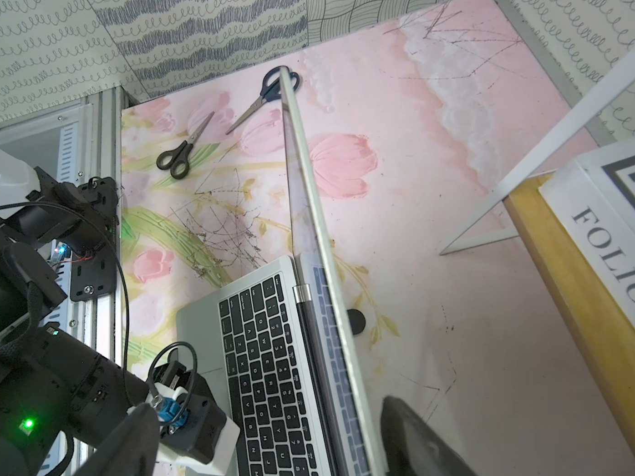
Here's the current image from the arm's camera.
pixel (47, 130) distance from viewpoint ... 21 inches
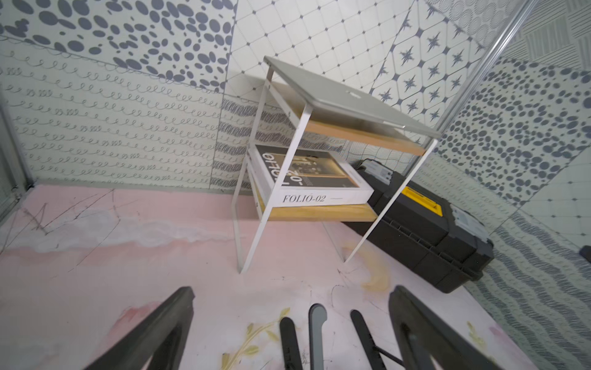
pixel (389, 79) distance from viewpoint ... 24 inches
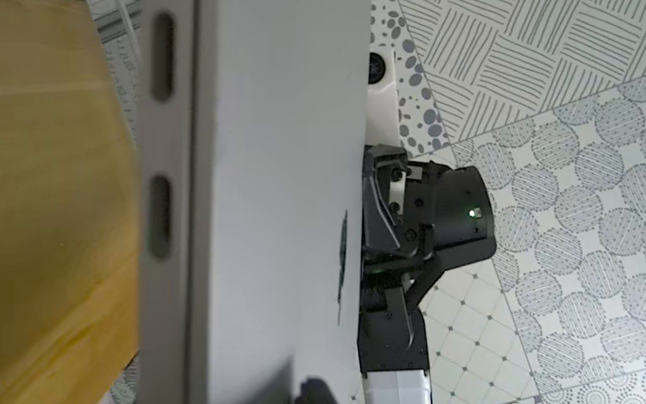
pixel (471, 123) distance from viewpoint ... 30 inches
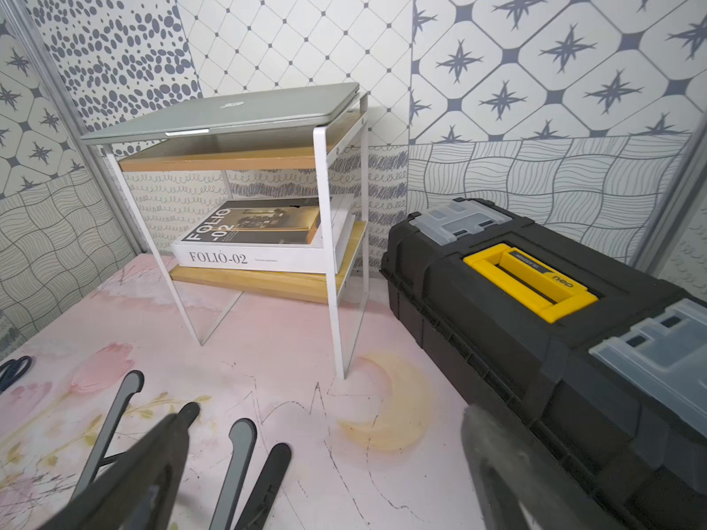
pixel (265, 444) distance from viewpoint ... 16 inches
